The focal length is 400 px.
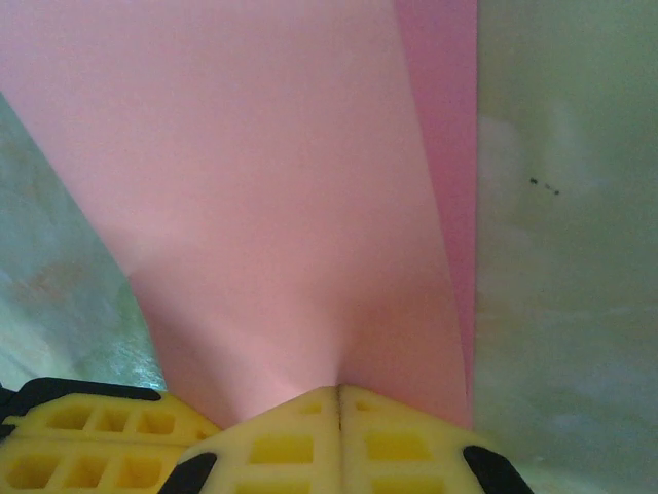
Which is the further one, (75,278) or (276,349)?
(75,278)

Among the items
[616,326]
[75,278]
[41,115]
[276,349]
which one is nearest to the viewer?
[616,326]

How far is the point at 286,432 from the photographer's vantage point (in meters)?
0.071

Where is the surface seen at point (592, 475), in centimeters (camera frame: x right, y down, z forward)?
(4.5, 4.0, 6.9)

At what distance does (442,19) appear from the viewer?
0.192ft

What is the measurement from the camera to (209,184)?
0.092 m

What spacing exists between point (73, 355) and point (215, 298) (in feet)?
0.353

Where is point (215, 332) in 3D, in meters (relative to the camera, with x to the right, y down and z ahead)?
(-0.032, 0.023, 0.110)

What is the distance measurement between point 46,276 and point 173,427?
0.085 m

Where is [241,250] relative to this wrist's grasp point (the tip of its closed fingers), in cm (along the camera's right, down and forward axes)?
(-2.3, -3.6, 0.1)

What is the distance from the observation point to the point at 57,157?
125 millimetres

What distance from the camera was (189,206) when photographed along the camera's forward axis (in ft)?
0.322

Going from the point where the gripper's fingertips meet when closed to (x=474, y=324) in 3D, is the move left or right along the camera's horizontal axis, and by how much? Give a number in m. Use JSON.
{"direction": "right", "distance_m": 0.024}

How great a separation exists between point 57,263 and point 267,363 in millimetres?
102

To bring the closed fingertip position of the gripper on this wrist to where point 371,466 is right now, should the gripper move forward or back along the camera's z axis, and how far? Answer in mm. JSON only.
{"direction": "back", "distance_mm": 34}

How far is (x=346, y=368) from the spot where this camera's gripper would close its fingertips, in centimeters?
1.0

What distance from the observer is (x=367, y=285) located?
7.9cm

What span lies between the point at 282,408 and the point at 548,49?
0.075 m

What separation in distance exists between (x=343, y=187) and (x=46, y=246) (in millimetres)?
133

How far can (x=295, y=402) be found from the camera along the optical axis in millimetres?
81

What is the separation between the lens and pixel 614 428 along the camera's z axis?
0.212 feet

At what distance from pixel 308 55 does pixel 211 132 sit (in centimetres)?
2.9

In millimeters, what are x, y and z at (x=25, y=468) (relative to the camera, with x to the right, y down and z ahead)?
(-75, 54, 98)

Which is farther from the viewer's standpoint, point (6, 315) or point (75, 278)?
point (6, 315)

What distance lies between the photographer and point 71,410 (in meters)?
0.117

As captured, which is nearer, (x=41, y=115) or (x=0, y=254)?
(x=41, y=115)

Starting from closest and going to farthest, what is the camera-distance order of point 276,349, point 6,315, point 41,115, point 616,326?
1. point 616,326
2. point 276,349
3. point 41,115
4. point 6,315
